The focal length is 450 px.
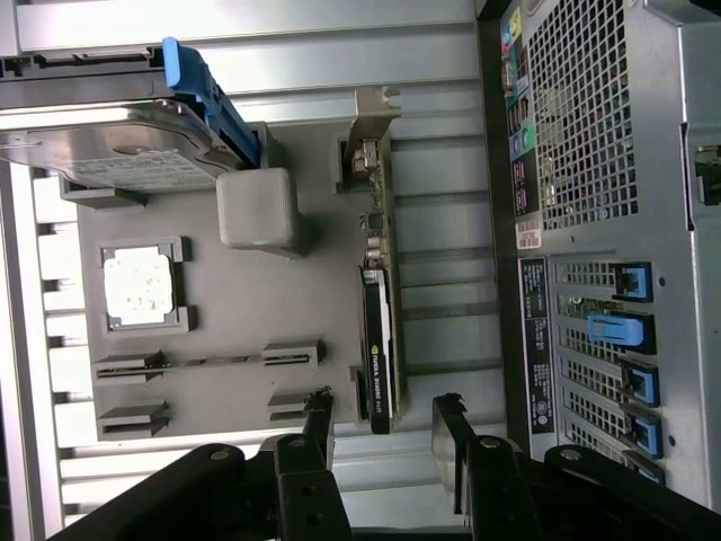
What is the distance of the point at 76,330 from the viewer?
312 mm

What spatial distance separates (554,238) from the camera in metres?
0.243

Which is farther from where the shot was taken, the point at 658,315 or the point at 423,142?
the point at 423,142

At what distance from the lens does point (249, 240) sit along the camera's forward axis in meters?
0.166

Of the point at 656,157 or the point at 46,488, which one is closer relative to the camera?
the point at 656,157

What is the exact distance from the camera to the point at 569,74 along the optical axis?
8.43 inches

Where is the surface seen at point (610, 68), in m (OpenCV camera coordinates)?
(0.103, -0.085, 0.180)

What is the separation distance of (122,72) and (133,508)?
0.470ft

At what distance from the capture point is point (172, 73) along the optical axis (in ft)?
0.478

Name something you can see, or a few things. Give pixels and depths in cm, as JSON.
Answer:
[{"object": "gpu", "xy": [379, 327], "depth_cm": 23.2}, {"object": "computer case", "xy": [608, 135], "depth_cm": 18.7}]

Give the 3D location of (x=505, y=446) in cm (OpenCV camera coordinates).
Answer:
(3.4, 4.0, 10.3)

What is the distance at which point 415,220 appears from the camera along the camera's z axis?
31.3 cm

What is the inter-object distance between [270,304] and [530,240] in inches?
6.90

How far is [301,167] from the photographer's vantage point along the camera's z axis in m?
0.307

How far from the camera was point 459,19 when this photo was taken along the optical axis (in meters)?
0.308

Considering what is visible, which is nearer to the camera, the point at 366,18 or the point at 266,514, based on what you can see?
the point at 266,514

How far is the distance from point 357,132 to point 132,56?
3.80 inches

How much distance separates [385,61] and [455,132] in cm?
7.0
